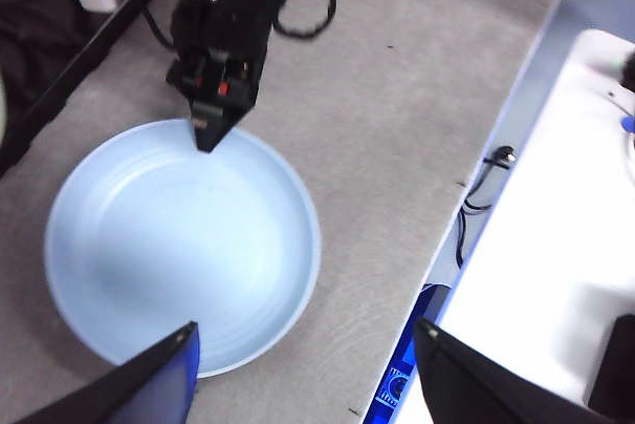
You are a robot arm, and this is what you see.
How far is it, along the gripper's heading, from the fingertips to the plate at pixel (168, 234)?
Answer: about 10.0 in
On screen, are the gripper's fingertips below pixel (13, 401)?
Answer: no
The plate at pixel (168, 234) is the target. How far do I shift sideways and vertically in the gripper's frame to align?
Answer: 4.5 in to the left, then 2.4 in down
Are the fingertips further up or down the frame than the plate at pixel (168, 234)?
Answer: down
